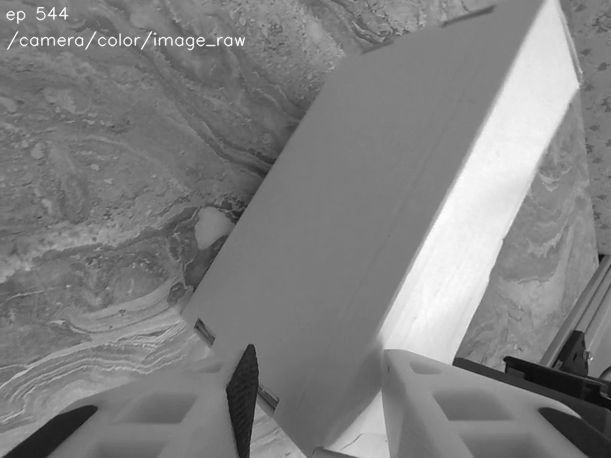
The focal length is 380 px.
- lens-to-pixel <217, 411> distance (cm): 6
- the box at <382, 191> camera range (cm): 12
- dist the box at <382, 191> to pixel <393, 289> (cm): 3
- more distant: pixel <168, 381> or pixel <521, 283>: pixel <521, 283>
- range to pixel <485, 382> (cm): 7
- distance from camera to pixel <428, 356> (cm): 11
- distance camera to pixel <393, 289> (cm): 9
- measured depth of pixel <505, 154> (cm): 11
